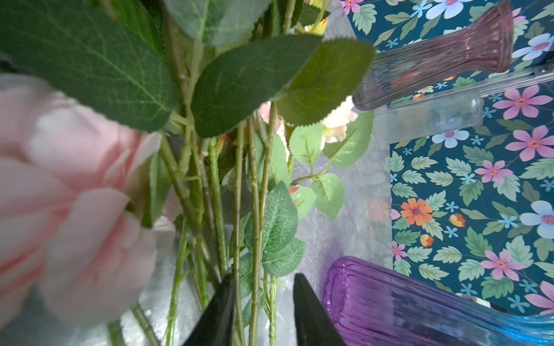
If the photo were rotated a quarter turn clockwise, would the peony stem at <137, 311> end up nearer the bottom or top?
Top
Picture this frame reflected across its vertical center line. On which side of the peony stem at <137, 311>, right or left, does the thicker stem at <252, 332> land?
Left
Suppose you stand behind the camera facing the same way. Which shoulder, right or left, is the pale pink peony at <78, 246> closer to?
Left
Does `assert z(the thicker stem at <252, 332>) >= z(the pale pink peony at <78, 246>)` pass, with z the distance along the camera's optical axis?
Yes
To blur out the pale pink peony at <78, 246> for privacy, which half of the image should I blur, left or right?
Left
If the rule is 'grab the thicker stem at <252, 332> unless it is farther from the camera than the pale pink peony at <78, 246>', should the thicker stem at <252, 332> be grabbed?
No
